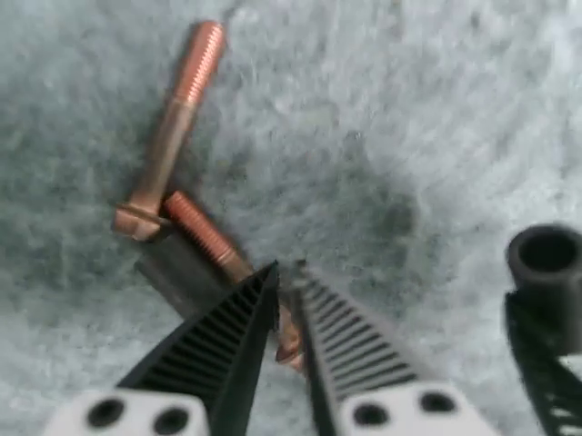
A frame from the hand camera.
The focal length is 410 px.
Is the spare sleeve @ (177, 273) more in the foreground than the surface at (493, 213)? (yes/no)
yes
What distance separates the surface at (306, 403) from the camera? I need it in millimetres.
149 mm
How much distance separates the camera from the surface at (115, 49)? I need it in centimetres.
13.6 cm
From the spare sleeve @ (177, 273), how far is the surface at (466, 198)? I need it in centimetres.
11.0 cm
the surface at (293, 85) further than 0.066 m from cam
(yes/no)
yes
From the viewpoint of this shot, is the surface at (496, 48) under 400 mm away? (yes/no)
yes
